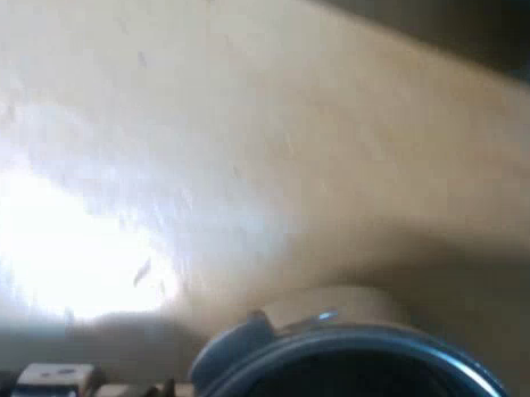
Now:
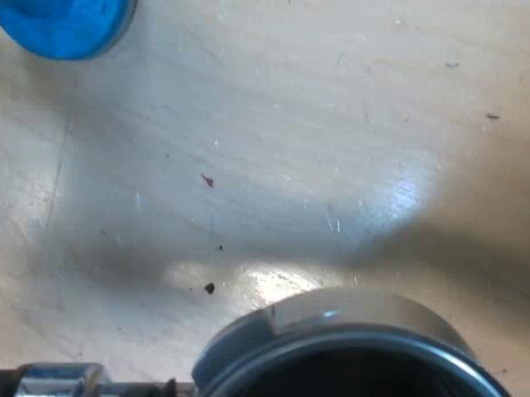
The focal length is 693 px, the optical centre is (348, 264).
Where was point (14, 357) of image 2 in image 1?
out of view
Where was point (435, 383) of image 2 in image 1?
moved
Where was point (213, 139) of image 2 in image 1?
out of view
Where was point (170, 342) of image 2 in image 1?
out of view
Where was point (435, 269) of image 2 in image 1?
out of view
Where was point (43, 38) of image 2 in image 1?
out of view
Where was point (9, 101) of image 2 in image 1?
out of view
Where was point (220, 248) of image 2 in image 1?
out of view
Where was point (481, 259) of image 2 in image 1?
out of view
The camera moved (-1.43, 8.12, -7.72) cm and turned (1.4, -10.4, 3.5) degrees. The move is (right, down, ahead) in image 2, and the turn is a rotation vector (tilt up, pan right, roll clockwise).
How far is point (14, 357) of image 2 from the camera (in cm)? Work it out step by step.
In image 1: out of view, so can't triangulate
Depth: about 27.3 cm
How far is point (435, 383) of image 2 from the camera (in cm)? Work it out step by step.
In image 1: it moved, so can't triangulate
Depth: about 12.6 cm
